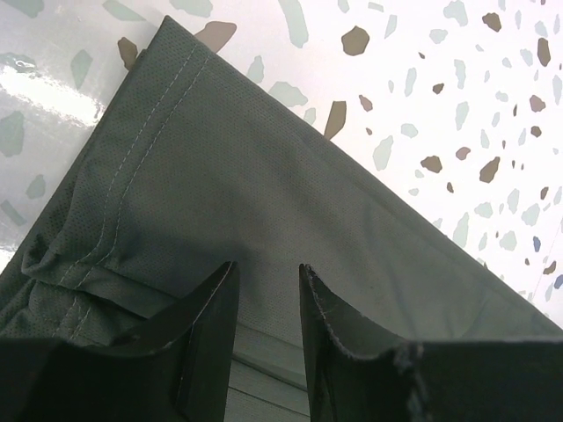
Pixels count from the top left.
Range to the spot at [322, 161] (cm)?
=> Roughly 18.1 centimeters from the viewpoint.
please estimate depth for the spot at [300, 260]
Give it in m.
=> It's about 0.187 meters away.
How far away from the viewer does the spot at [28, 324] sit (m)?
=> The camera is 0.129 meters from the spot at [28, 324].
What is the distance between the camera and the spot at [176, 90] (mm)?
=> About 146 millimeters from the camera.
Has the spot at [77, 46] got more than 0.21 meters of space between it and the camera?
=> No.
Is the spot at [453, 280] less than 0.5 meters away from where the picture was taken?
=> Yes.
